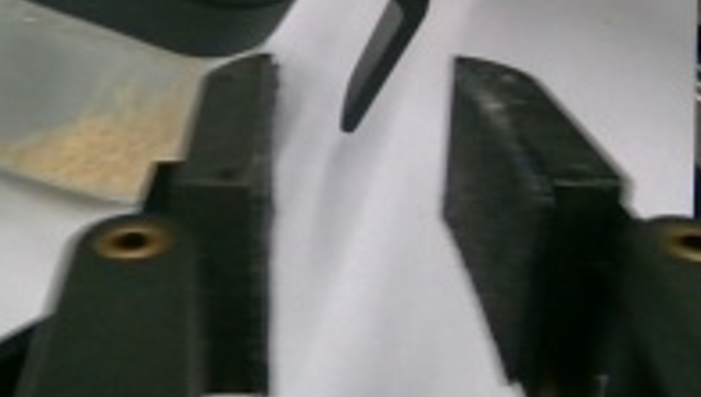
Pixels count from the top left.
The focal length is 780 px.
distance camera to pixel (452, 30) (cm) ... 24.0
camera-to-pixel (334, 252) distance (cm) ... 19.3
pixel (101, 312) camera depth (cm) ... 6.2
